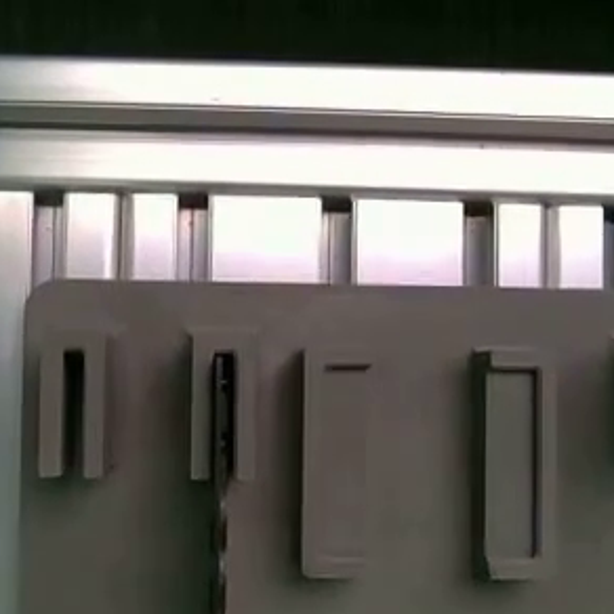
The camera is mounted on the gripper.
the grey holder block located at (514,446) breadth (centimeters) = 2.0
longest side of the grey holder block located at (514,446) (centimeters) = 5.8
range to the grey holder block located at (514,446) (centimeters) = 21.4
